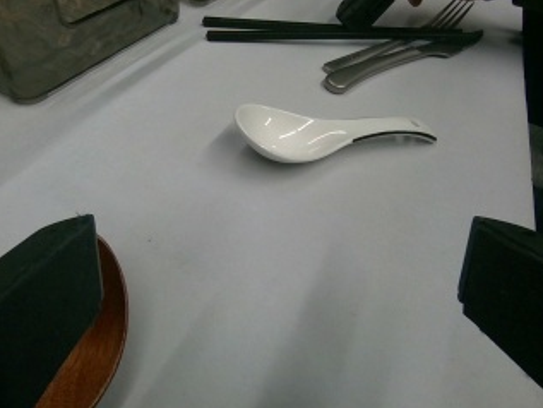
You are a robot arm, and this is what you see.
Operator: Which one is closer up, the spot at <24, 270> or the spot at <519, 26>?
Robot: spot at <24, 270>
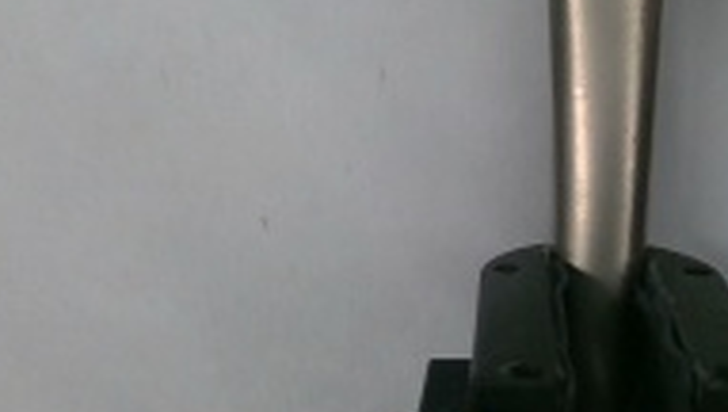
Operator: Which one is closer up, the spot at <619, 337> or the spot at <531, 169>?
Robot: spot at <619, 337>
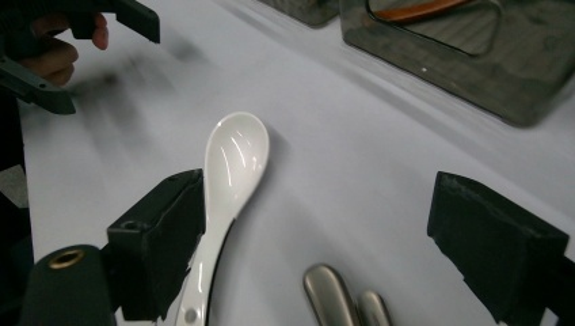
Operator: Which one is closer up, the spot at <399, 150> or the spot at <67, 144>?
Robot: spot at <399, 150>
